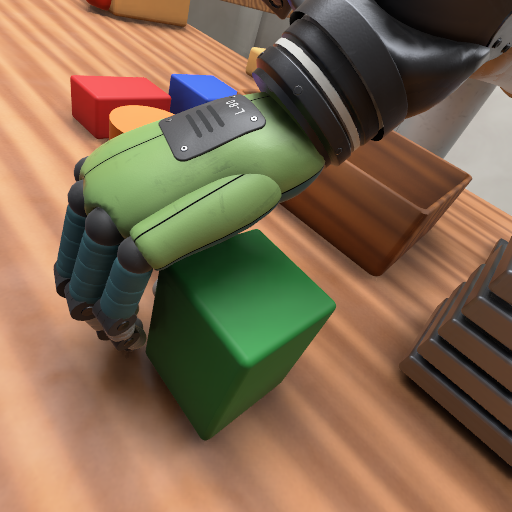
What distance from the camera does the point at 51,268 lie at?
0.247 meters

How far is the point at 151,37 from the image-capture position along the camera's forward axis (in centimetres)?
78.2

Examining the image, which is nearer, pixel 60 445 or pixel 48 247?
pixel 60 445

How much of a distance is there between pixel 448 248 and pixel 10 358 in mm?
498

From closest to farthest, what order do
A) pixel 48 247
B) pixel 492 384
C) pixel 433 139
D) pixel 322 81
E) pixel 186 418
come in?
pixel 322 81 → pixel 186 418 → pixel 492 384 → pixel 48 247 → pixel 433 139

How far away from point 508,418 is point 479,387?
2.4 cm

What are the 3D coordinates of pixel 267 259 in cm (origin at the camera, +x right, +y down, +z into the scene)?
(0.6, 0.2, 18.8)

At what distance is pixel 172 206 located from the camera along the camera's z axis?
128mm

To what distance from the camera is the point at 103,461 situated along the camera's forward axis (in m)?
0.173

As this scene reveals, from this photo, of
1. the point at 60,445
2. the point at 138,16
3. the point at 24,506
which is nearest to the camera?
the point at 24,506

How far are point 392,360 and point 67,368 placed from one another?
245mm

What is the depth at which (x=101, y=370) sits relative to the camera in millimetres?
206

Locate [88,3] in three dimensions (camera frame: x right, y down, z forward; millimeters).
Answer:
(-415, -626, 830)

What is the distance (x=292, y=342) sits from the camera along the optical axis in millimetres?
162

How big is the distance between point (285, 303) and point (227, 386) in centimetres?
4.8

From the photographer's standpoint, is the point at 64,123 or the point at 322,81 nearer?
the point at 322,81

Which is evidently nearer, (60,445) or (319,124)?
(319,124)

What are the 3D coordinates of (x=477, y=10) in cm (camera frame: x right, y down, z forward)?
(7.7, -8.6, 11.7)

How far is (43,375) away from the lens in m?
0.194

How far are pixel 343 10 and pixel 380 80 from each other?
27mm

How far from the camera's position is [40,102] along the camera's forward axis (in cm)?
41.5

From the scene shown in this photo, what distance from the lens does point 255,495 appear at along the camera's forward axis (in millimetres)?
183

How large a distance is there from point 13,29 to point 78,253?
652mm
